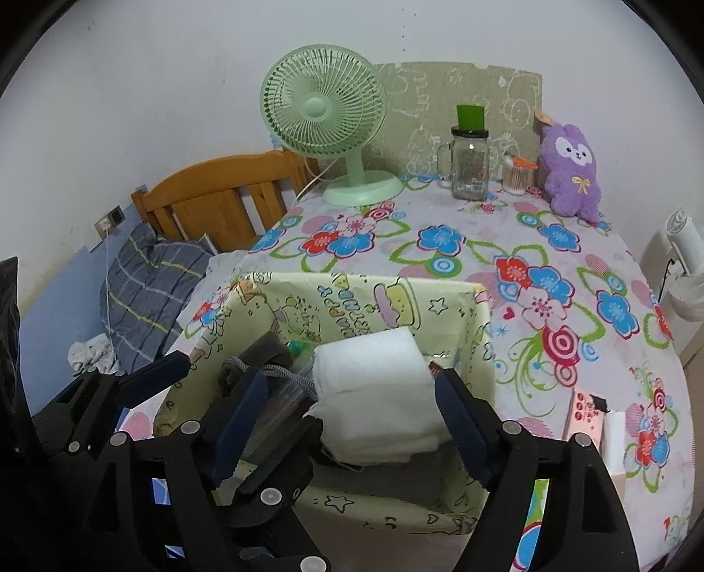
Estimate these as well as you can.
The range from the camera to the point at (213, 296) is 38.5 cm.
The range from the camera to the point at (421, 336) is 21.1 cm.
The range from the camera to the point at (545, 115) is 36.1 cm.
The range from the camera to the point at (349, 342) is 18.1 cm.
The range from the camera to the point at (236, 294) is 21.3 cm.
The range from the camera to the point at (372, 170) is 62.9 cm.
